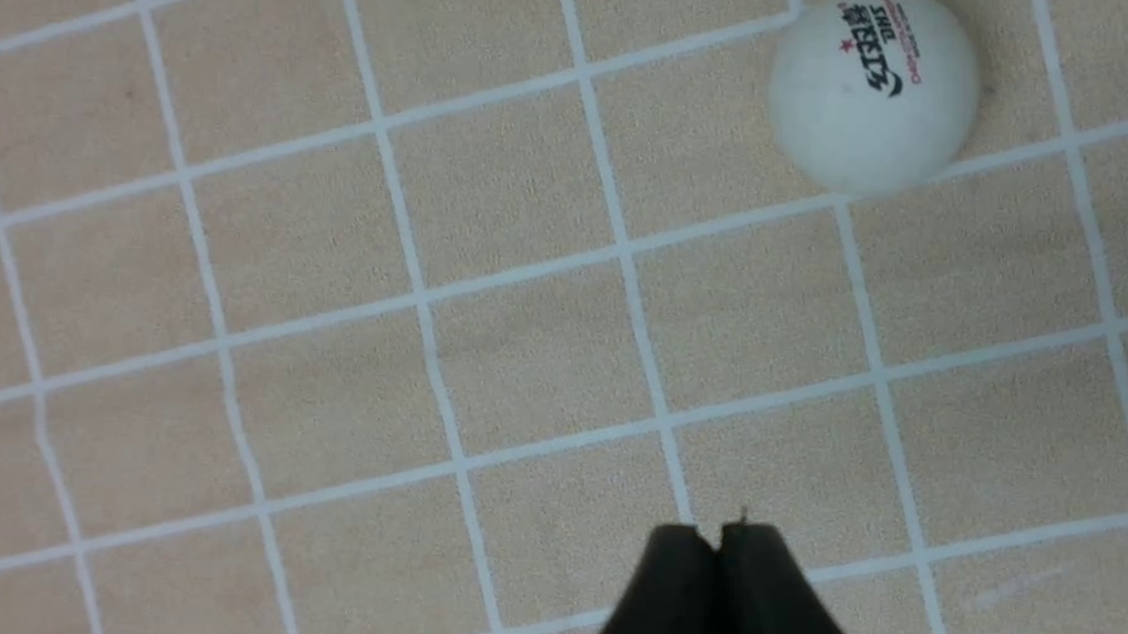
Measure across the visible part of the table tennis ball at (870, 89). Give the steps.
True size: about 3.8 cm
Edge pixels: (769, 89), (980, 89)
Size in the image = 980 - 769 = 211 px
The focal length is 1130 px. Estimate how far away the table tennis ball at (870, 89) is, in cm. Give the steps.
Distance = focal length * true size / size in the image = 1130 * 3.8 / 211 = 20.4 cm
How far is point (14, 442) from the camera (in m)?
0.267
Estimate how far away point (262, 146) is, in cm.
25.6
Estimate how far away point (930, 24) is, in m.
0.203
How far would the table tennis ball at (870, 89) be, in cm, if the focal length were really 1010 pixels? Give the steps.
Distance = focal length * true size / size in the image = 1010 * 3.8 / 211 = 18.2 cm
